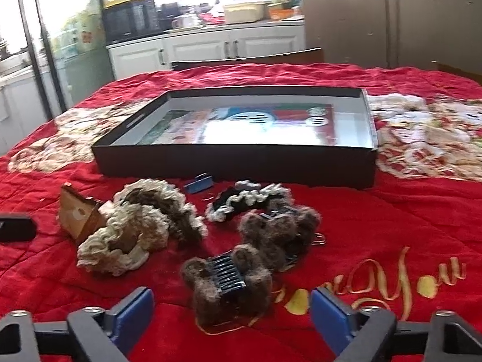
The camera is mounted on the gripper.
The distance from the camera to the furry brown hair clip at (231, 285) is 0.198 m.
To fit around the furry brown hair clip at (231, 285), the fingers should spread 0.048 m.
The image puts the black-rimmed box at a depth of 0.406 m.
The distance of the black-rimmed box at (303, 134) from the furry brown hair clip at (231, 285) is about 0.265 m.
